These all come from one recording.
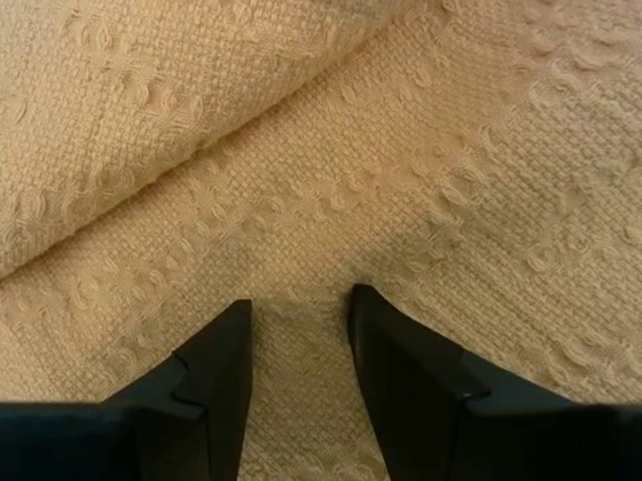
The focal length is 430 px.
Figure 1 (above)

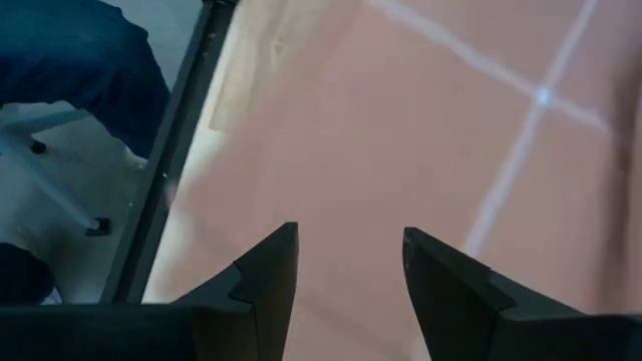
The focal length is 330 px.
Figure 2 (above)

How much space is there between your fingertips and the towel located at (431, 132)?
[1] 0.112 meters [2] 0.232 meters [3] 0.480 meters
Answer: 1
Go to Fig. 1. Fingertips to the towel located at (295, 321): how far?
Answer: 0.008 meters
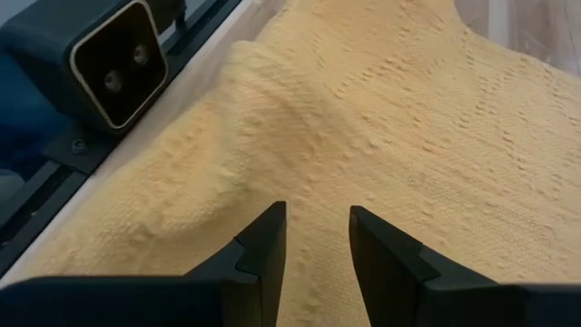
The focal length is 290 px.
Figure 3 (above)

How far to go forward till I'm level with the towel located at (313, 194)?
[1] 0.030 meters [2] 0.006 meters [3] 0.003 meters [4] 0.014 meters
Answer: 1
